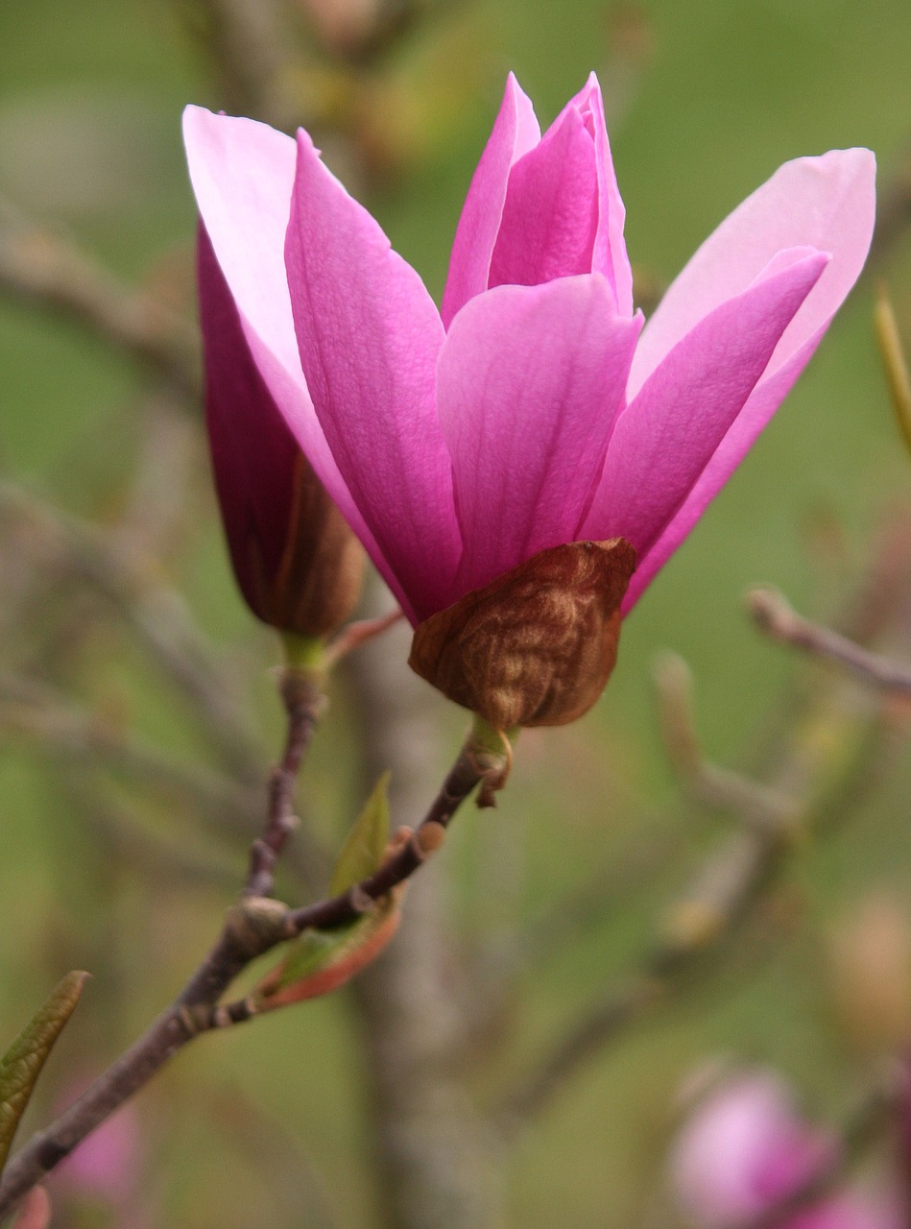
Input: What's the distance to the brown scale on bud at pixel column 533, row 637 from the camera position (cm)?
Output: about 25.8 cm
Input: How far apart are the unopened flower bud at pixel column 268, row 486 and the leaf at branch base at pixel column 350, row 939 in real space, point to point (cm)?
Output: about 6.5 cm
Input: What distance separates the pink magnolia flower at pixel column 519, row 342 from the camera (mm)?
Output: about 245 mm
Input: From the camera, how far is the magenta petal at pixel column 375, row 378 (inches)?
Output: about 9.9 in
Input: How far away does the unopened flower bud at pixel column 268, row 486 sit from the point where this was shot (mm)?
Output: about 288 mm
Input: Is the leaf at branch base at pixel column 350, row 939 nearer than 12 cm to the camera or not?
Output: no
